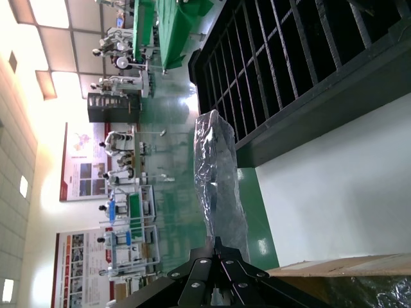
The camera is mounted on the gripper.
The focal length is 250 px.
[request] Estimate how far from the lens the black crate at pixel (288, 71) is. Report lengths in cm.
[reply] Somewhere near 39.3 cm.
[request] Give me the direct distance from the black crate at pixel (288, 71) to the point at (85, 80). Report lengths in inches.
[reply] Just about 362.0 in.
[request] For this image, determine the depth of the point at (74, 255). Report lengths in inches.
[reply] 278.1 in or so.
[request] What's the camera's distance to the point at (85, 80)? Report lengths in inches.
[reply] Its depth is about 327.7 in.
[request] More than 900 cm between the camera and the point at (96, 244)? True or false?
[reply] false
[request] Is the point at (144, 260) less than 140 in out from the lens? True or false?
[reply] false
